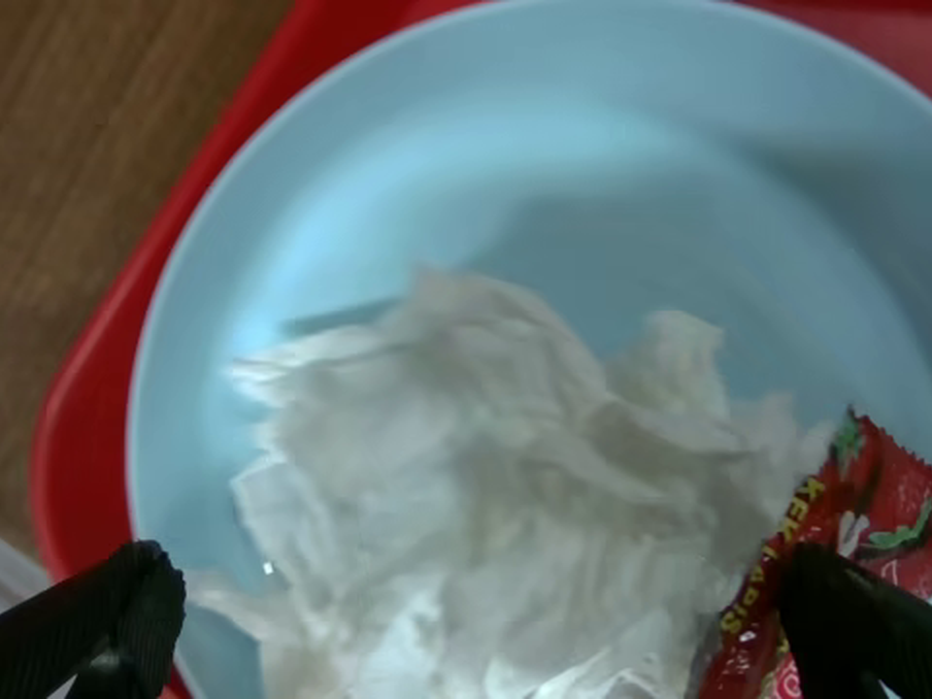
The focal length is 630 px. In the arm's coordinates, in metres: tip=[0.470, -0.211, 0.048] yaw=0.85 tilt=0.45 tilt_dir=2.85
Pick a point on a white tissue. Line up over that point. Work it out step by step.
White tissue: pixel (513, 498)
Going straight down, the gripper lands at: (508, 514)
Gap right in the picture ≈ 0.000 m
Gap up in the picture ≈ 0.003 m
Picture right, in the arm's axes = (cos(yaw), sin(yaw)) = (cos(0.85), sin(0.85)) = (0.660, 0.751)
Picture up, in the arm's axes = (-sin(yaw), cos(yaw)) = (-0.751, 0.660)
Move = gap right × picture right + gap up × picture up = 0.000 × (0.660, 0.751) + 0.003 × (-0.751, 0.660) = (-0.002, 0.002) m
New position = tip + move = (0.470, -0.211) + (-0.002, 0.002) = (0.468, -0.209) m
Distance to move = √((-0.002)² + 0.002²) = 0.003 m
Lined up before the move (within 0.02 m)? 0.003 < 0.02, so yes
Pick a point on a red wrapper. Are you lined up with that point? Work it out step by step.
Red wrapper: pixel (876, 507)
Going straight down, the gripper lands at: (508, 514)
Gap right in the picture ≈ 0.063 m
Gap up in the picture ≈ 0.009 m
Picture right, in the arm's axes = (cos(yaw), sin(yaw)) = (cos(0.85), sin(0.85)) = (0.660, 0.751)
Picture up, in the arm's axes = (-sin(yaw), cos(yaw)) = (-0.751, 0.660)
Move = gap right × picture right + gap up × picture up = 0.063 × (0.660, 0.751) + 0.009 × (-0.751, 0.660) = (0.035, 0.053) m
New position = tip + move = (0.470, -0.211) + (0.035, 0.053) = (0.505, -0.158) m
Distance to move = √(0.035² + 0.053²) = 0.064 m
Lined up (within 0.02 m)? 0.064 ≥ 0.02, so no
